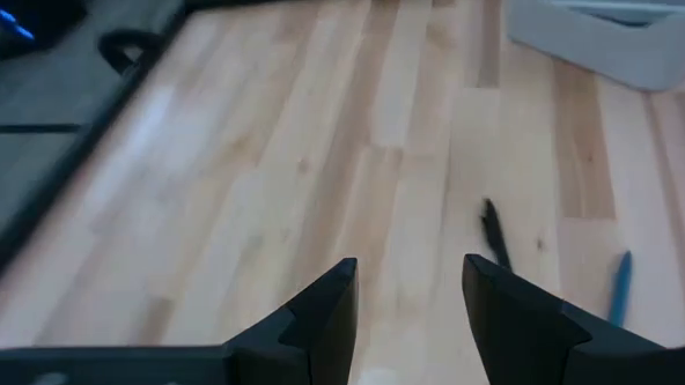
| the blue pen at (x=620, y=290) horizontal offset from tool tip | right: 6.3 inches |
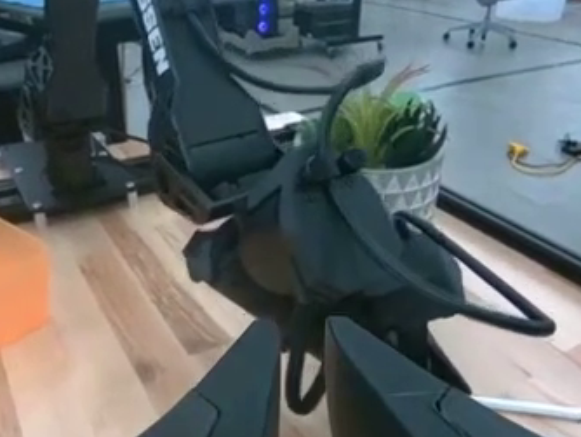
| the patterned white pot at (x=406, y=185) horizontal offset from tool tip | right: 4.6 inches |
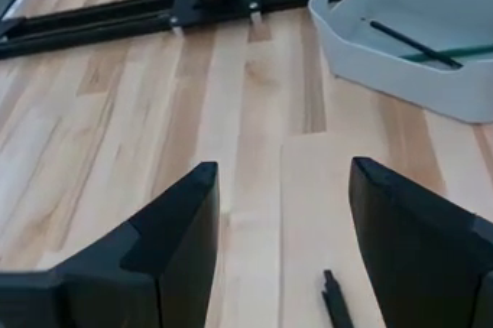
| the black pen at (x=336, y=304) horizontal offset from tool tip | right: 2.3 inches |
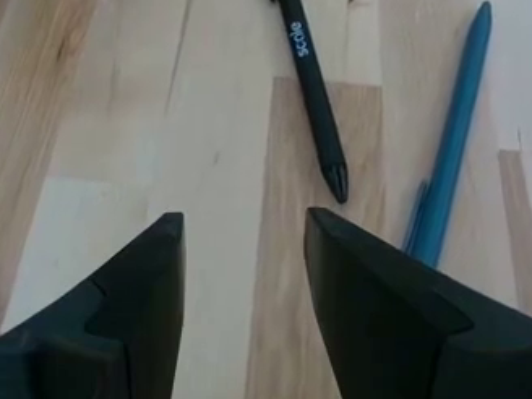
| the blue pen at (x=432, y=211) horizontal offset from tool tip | right: 3.0 inches |
